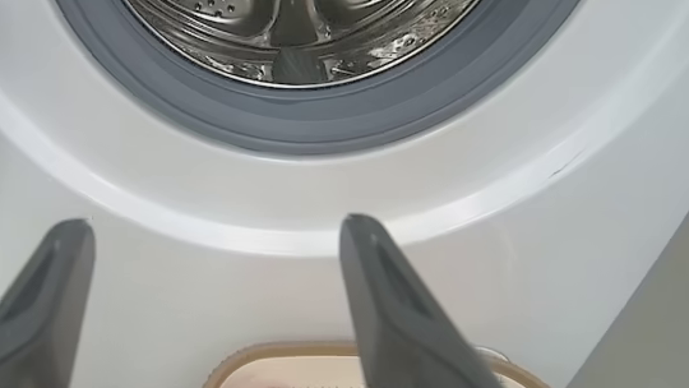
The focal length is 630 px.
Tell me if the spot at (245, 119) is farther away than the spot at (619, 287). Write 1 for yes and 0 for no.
0
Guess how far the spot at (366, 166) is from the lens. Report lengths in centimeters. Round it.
48
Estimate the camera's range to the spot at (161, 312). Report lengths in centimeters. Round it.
53
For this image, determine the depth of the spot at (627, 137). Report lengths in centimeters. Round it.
47
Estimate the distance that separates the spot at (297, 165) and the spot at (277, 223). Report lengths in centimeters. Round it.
5
